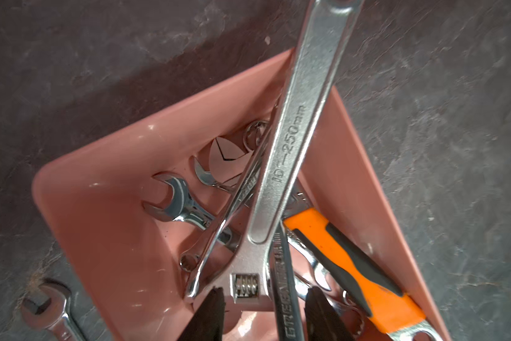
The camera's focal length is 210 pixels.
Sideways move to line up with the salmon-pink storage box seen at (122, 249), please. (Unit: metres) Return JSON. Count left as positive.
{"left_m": 0.087}
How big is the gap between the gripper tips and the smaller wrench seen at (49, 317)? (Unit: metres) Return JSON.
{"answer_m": 0.184}
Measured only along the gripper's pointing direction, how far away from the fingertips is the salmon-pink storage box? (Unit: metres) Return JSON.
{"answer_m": 0.032}
